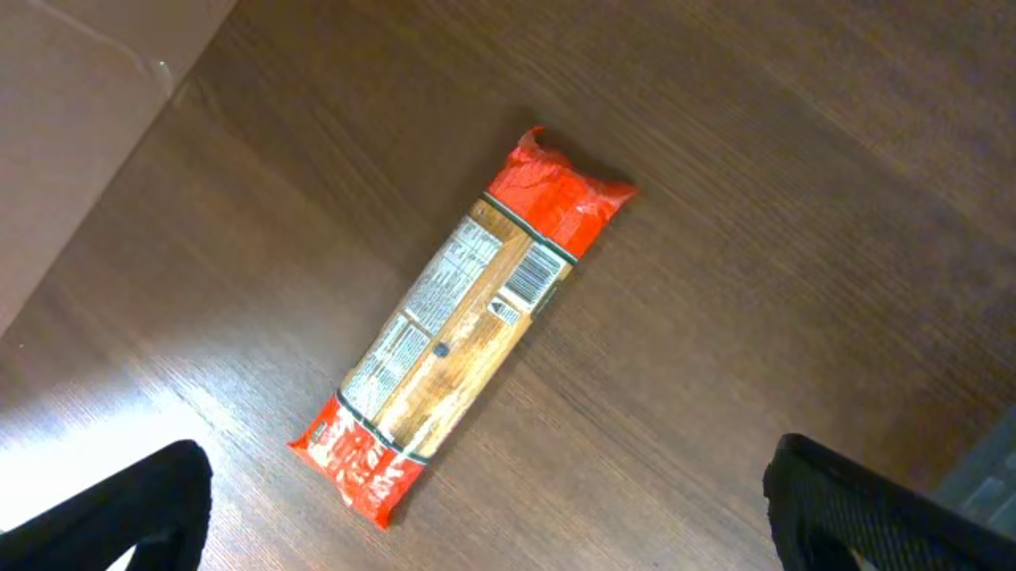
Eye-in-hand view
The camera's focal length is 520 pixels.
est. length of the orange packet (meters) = 0.283
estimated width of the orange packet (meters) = 0.084
